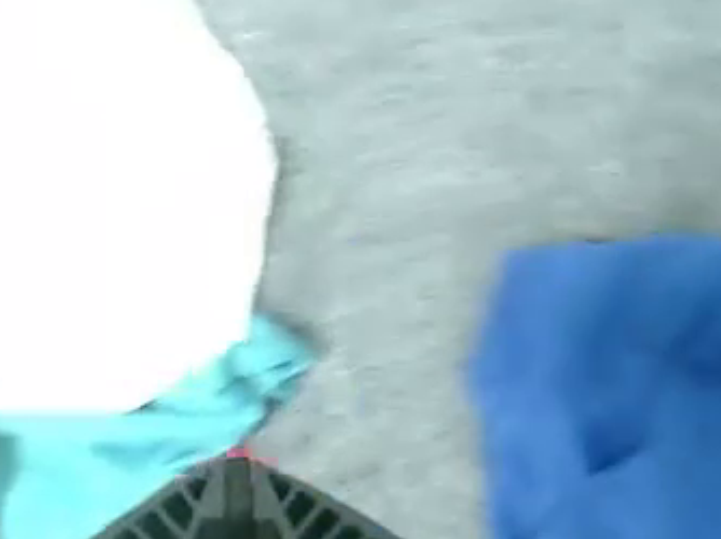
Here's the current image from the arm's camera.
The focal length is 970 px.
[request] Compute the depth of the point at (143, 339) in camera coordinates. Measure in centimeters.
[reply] about 30.7 cm
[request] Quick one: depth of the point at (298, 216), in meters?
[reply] about 0.342 m
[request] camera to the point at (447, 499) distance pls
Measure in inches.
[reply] about 12.1 in
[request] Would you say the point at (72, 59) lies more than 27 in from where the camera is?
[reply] nope
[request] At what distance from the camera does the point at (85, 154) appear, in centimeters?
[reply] about 32.0 cm
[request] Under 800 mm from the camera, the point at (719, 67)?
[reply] yep
